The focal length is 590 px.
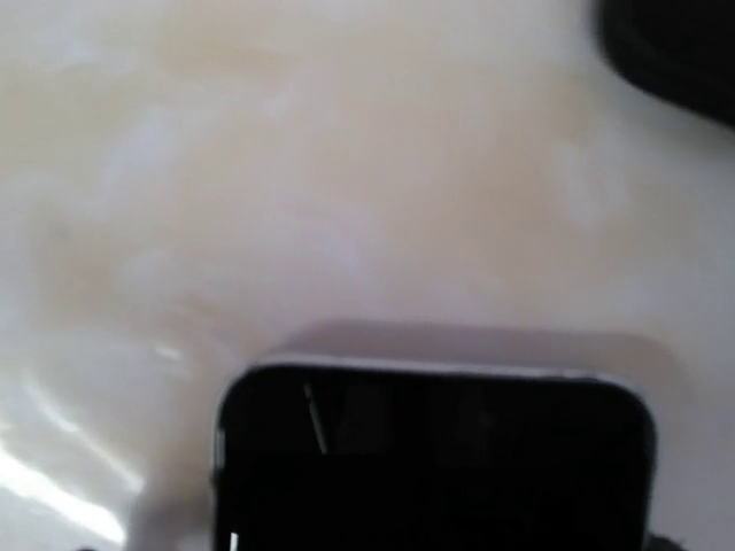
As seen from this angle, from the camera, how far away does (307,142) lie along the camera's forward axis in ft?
0.325

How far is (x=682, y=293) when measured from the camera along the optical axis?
95mm

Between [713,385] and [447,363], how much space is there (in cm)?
4.9

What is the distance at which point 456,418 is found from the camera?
8.8 centimetres

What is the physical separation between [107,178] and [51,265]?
2.0 centimetres

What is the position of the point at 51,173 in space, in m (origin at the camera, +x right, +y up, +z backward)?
(-0.059, 0.019, -0.102)

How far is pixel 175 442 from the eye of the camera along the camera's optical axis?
0.100m

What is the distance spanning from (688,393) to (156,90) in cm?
11.0

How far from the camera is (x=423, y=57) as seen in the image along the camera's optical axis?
98 millimetres

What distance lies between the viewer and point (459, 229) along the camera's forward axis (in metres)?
0.097

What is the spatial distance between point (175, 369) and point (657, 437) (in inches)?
3.37

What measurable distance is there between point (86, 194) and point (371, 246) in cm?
5.3

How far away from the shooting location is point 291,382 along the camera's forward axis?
9.0 centimetres

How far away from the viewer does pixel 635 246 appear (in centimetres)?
9.5

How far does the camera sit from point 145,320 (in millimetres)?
100

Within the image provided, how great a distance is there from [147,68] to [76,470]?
76 millimetres

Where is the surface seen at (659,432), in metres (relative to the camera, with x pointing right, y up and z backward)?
(0.053, -0.028, -0.095)

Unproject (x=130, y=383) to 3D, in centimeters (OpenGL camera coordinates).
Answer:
(-4.2, -1.9, -10.0)
